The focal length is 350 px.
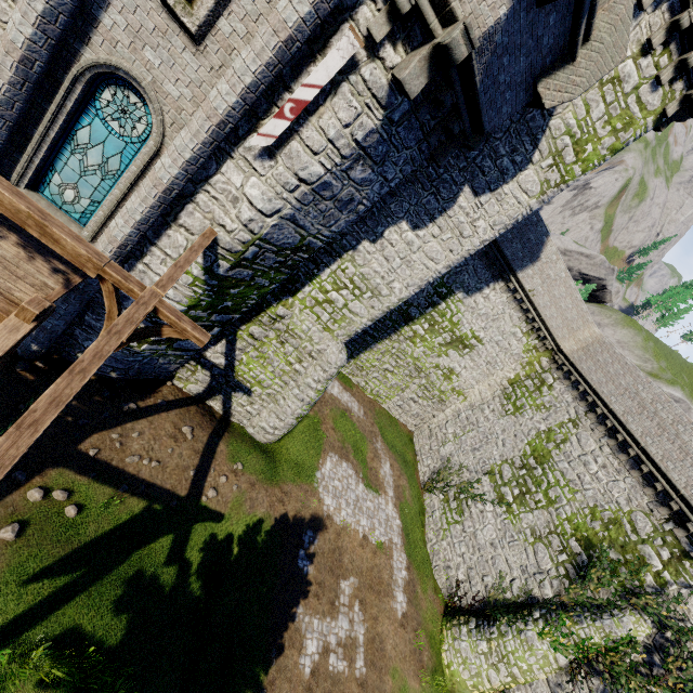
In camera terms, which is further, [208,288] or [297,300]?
[297,300]

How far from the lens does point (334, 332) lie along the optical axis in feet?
48.6

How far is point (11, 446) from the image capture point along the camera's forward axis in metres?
3.46

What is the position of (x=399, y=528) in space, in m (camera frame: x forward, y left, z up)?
(20.62, -3.13, -10.86)

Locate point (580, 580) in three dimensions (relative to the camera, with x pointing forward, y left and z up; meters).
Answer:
(16.83, -11.39, -11.39)

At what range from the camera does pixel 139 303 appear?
567 cm

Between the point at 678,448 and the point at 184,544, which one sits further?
the point at 678,448

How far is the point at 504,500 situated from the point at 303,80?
77.7ft

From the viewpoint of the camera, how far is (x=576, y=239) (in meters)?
72.9

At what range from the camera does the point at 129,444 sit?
440 inches

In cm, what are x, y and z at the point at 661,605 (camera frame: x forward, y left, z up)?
(1484, -1348, -1111)

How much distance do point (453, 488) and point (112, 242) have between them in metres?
24.4

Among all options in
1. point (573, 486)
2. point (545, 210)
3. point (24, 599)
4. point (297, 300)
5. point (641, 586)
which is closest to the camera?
point (24, 599)

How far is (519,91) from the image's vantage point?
26.9 ft

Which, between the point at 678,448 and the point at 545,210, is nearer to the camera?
the point at 678,448

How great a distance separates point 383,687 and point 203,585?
9467 millimetres

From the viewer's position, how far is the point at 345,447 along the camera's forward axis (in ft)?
68.4

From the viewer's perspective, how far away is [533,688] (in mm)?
15836

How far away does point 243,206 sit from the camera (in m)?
8.46

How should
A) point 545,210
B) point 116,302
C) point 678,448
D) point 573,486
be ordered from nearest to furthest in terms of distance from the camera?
1. point 116,302
2. point 678,448
3. point 573,486
4. point 545,210

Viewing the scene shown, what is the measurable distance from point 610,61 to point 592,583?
20422mm

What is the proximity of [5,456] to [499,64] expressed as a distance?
33.5ft

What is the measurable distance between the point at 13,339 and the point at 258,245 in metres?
5.47
